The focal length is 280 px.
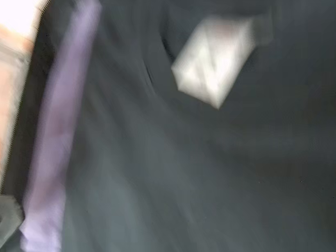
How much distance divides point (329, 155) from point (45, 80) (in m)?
0.24

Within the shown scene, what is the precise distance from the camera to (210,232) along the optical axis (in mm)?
142

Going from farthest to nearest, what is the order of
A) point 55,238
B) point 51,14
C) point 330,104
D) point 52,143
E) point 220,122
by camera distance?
1. point 51,14
2. point 52,143
3. point 55,238
4. point 220,122
5. point 330,104

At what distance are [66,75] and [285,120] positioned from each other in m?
0.20

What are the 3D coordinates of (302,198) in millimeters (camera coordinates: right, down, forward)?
(56, 29, 120)

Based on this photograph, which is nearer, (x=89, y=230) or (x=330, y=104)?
(x=330, y=104)

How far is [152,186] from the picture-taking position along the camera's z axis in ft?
0.56

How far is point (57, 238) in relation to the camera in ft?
0.74

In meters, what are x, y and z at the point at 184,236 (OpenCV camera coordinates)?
(0.008, 0.059, 0.151)

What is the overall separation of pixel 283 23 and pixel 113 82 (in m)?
0.12

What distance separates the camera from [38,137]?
25.5cm

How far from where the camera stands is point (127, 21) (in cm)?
21.6

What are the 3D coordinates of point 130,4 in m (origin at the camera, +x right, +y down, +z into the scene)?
(-0.031, -0.086, 0.219)

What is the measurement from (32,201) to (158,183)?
0.14 meters

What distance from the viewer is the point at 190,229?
149mm

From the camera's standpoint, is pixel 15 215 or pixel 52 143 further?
pixel 52 143

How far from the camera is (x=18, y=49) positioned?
0.70 m

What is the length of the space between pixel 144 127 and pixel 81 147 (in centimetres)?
6.5

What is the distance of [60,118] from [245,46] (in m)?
0.18

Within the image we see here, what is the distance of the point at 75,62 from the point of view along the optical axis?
255 mm

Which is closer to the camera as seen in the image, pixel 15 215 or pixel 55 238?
pixel 15 215

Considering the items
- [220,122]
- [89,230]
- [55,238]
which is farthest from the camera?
[55,238]

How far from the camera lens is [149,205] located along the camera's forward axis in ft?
0.56
